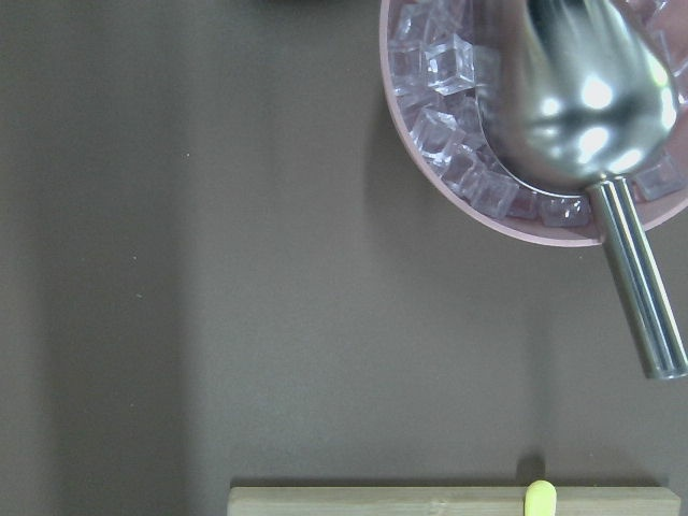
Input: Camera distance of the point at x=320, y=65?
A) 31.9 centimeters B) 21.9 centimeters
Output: A
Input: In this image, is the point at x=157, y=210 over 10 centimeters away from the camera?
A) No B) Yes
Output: B
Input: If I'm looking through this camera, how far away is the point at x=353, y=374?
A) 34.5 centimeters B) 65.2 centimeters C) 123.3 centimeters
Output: A
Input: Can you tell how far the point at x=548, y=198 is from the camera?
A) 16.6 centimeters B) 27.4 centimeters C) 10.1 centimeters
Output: B
